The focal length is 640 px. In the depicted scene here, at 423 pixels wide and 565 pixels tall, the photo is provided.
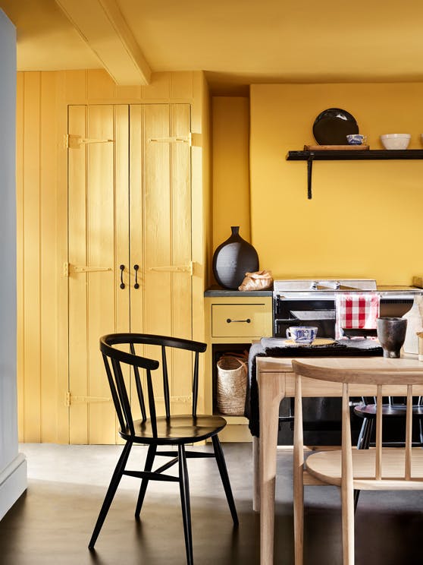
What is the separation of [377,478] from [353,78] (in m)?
3.21

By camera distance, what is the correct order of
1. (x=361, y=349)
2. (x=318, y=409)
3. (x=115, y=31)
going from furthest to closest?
1. (x=318, y=409)
2. (x=115, y=31)
3. (x=361, y=349)

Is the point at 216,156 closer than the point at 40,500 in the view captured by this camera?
No

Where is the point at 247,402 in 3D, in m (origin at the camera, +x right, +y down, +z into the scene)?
(0.16, 0.53, 2.86)

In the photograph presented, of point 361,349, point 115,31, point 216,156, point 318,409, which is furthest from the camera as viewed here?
point 216,156

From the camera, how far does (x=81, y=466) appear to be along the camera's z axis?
3.75 metres

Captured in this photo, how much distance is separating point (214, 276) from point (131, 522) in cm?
193

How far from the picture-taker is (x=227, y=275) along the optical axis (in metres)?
4.31

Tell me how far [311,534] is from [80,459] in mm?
1665

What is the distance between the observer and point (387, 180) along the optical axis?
4.66 meters

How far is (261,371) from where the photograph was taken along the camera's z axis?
7.70 ft

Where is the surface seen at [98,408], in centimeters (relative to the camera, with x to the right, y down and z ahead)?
(-75, 84, 424)

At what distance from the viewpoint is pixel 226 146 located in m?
4.90

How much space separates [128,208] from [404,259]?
6.66ft

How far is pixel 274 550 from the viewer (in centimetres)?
263

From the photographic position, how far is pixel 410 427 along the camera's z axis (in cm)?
203

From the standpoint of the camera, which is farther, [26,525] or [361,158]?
[361,158]

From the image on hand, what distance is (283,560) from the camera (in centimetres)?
254

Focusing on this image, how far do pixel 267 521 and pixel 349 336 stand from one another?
1088mm

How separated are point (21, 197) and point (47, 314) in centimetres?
79

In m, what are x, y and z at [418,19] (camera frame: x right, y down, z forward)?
(1.08, -1.37, 3.34)

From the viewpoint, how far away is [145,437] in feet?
8.34

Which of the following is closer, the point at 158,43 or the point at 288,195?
the point at 158,43
